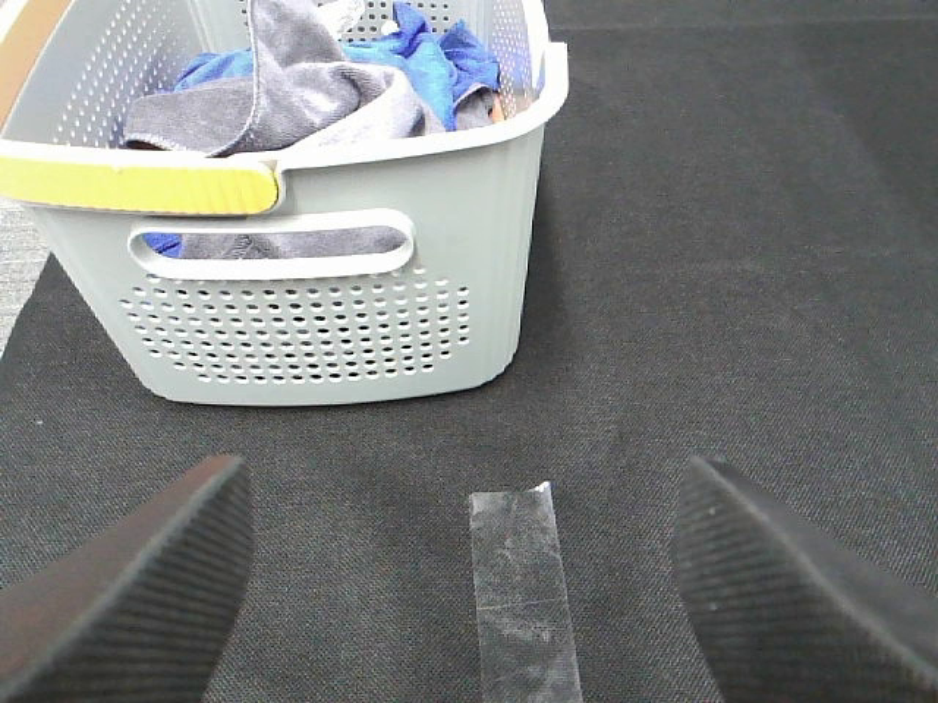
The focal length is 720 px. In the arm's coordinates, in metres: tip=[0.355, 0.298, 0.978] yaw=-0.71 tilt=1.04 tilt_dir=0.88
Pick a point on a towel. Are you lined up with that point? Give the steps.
Towel: pixel (295, 88)
Where the gripper would land if lowered vertically: below the image
Offset right in the image ~ -0.103 m
Offset up in the image ~ 0.327 m
Image right, in the arm's axes = (cos(yaw), sin(yaw)) = (cos(-0.71), sin(-0.71)) = (0.758, -0.652)
Image up, in the arm's axes = (-sin(yaw), cos(yaw)) = (0.652, 0.758)
Move = offset right * image right + offset up * image up = -0.103 * (0.758, -0.652) + 0.327 * (0.652, 0.758) = (0.135, 0.315) m
New position = tip + move = (0.355, 0.298) + (0.135, 0.315) = (0.490, 0.613) m
Length of the move = sqrt(0.135**2 + 0.315**2) = 0.343 m
Lined up (within 0.02 m)? 0.343 >= 0.02, so no
